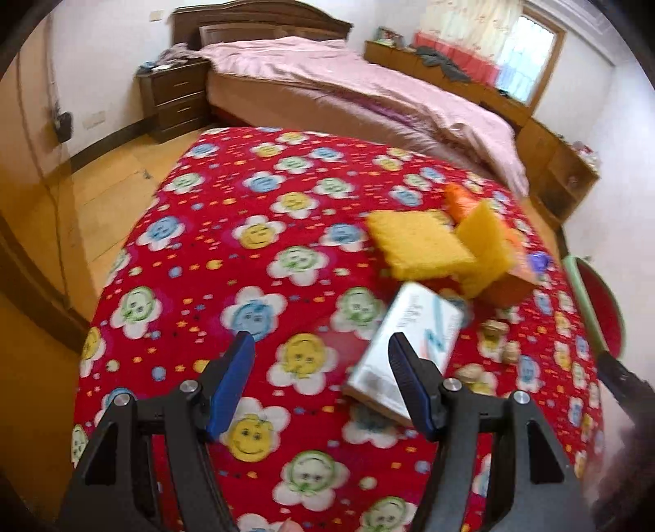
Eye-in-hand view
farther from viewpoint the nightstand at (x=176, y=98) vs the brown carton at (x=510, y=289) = the nightstand
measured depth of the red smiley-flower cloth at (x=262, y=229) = 203 millimetres
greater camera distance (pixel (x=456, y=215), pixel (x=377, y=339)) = pixel (x=456, y=215)
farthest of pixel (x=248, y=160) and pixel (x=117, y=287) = pixel (x=248, y=160)
